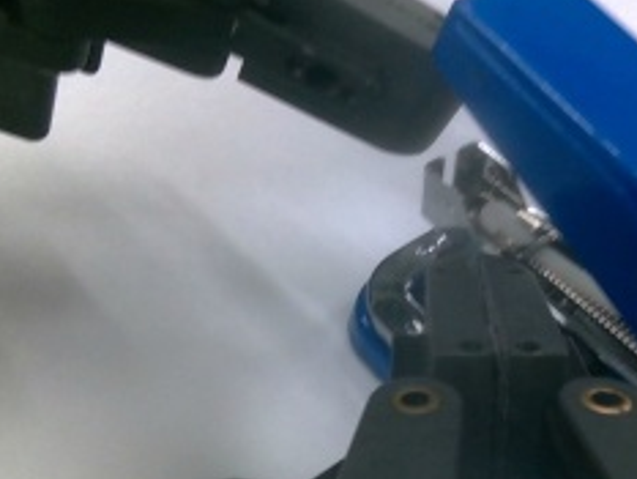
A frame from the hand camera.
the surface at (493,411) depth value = 6.2 cm
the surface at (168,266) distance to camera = 16.9 cm
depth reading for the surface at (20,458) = 13.4 cm
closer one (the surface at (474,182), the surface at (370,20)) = the surface at (370,20)
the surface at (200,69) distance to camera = 10.3 cm
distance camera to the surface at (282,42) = 10.1 cm
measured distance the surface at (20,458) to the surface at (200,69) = 9.1 cm
